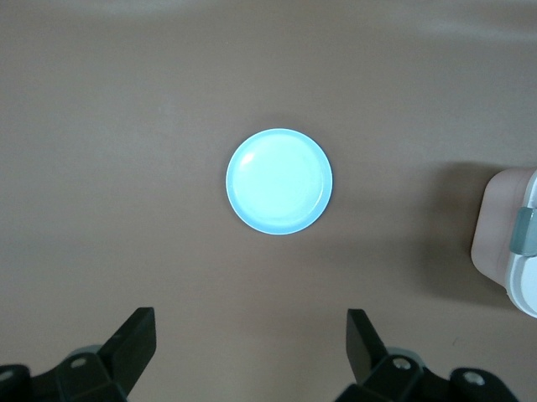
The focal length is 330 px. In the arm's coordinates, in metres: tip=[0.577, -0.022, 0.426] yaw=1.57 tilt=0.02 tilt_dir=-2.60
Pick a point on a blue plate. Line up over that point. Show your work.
Blue plate: at (280, 180)
Spot straight below the gripper: (268, 222)
Error right in the picture ≈ 0.024 m
Error up in the picture ≈ 0.075 m
Picture right, in the arm's axes = (cos(yaw), sin(yaw)) = (cos(1.57), sin(1.57)) = (0.001, 1.000)
Picture up, in the arm's axes = (-sin(yaw), cos(yaw)) = (-1.000, 0.001)
Move = error right · picture right + error up · picture up = 0.024 · (0.001, 1.000) + 0.075 · (-1.000, 0.001) = (-0.075, 0.024) m
Goal = tip + move = (0.577, -0.022) + (-0.075, 0.024) = (0.502, 0.002) m
Length of the move = √((-0.075)² + 0.024²) = 0.079 m
Lined up to begin with (within 0.02 m)? 0.079 ≥ 0.02, so no
